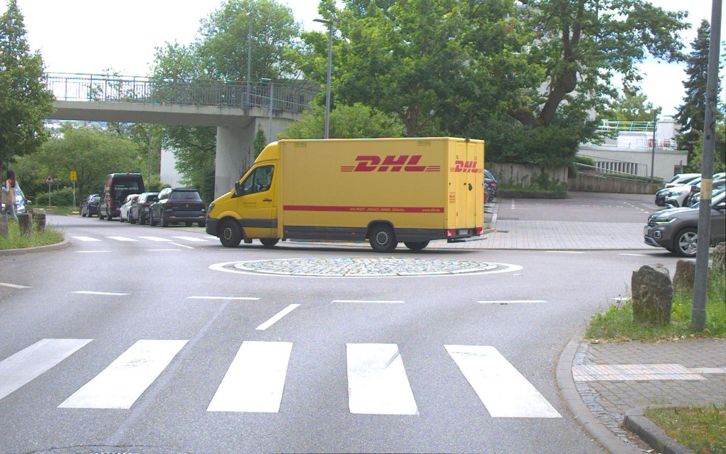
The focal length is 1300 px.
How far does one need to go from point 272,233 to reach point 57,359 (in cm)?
2051

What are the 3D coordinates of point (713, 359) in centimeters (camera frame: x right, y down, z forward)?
(329, 126, 1206)

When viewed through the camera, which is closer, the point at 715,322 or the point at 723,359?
the point at 723,359

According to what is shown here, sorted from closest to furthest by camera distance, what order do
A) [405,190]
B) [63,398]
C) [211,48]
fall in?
1. [63,398]
2. [405,190]
3. [211,48]

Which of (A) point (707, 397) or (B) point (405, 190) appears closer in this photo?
(A) point (707, 397)

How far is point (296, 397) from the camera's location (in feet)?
32.1

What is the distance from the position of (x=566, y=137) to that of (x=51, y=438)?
55205 mm

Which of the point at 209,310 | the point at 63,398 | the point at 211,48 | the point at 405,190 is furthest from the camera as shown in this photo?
the point at 211,48

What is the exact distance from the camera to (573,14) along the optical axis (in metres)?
63.0

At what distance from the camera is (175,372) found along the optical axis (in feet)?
35.5

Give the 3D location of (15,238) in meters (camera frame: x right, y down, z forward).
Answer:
(-7.30, 0.34, 27.40)

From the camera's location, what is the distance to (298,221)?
31550 millimetres

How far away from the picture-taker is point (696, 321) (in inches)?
547

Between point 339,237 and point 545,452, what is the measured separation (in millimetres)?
23164

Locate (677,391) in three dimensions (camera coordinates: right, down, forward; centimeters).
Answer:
(249, 132, 1021)

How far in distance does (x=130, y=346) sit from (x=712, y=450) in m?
6.63

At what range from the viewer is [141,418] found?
8688 mm

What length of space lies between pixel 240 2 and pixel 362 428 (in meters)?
63.2

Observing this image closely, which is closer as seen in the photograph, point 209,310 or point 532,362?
point 532,362

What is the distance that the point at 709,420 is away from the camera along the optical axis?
28.0 feet

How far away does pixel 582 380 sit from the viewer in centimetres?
1067

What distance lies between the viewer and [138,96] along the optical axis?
59.0 m

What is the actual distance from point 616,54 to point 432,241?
33679mm
